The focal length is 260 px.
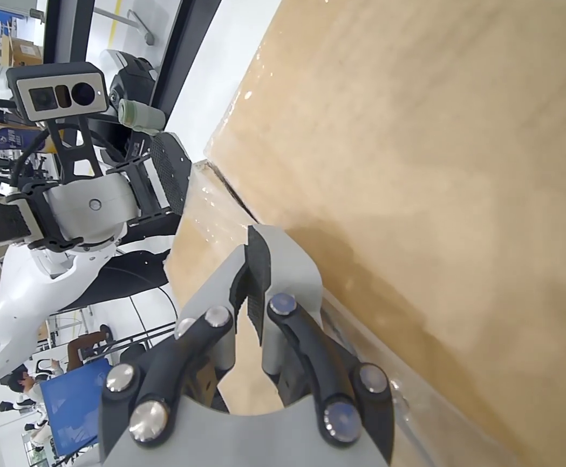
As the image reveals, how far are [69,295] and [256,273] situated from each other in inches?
14.23

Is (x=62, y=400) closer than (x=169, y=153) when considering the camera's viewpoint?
No

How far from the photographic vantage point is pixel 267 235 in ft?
0.344

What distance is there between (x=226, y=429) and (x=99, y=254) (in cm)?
31.7

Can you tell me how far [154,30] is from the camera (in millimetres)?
1461

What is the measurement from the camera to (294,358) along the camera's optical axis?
7.5 cm

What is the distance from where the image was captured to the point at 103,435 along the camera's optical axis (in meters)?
0.056

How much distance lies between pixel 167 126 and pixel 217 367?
0.520 meters

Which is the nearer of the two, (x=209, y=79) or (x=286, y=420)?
(x=286, y=420)

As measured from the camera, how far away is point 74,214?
169 millimetres

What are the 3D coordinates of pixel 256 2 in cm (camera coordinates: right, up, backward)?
(-3.4, 29.9, -32.0)

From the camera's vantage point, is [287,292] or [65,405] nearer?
[287,292]

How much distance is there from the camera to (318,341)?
0.072m

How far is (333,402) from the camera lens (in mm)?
62

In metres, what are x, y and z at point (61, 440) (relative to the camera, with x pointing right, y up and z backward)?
(-0.841, -0.794, -0.865)

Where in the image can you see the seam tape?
(210, 206)

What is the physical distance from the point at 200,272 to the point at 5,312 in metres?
0.356

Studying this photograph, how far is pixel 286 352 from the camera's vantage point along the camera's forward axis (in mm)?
80
